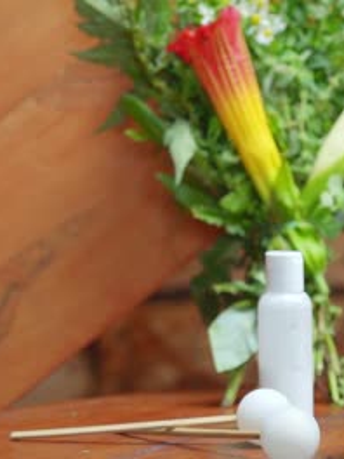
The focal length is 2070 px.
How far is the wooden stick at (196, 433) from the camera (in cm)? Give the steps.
Edge pixels: (145, 431), (259, 436)
Physical size ≈ 10.2 cm
Apparent size = √((259 - 145)² + (436 - 431)²) = 114 px
Distance from the camera = focal length × physical size / apparent size = 2070 × 10.2 / 114 = 185.2 cm
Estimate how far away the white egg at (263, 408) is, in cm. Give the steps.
Edge pixels: (238, 428), (279, 391)
Physical size ≈ 4.8 cm
Apparent size = √((279 - 238)² + (428 - 391)²) = 55 px
Distance from the camera = focal length × physical size / apparent size = 2070 × 4.8 / 55 = 180.7 cm
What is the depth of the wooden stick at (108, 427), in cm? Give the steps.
Edge pixels: (8, 436), (235, 418)
Physical size ≈ 20.6 cm
Apparent size = √((235 - 8)² + (436 - 418)²) = 228 px
Distance from the camera = focal length × physical size / apparent size = 2070 × 20.6 / 228 = 187.0 cm
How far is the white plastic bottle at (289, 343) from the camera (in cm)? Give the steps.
Edge pixels: (293, 251), (293, 405)
Physical size ≈ 14.3 cm
Apparent size = 405 - 251 = 154 px
Distance from the camera = focal length × physical size / apparent size = 2070 × 14.3 / 154 = 192.2 cm
